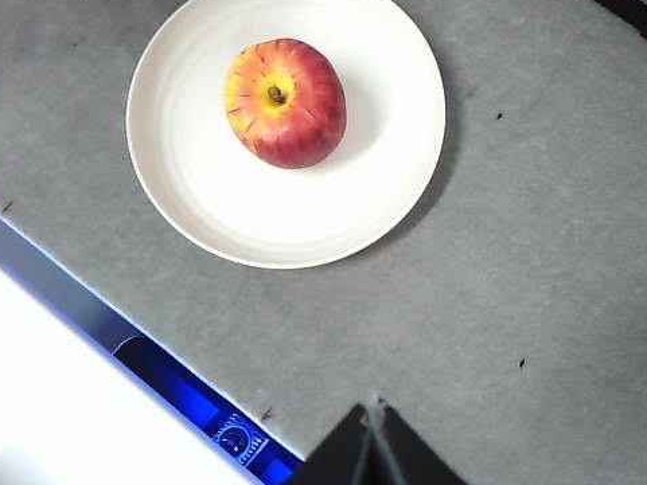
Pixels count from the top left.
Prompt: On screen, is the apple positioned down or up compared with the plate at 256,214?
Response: up

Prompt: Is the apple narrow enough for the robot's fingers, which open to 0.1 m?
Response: yes

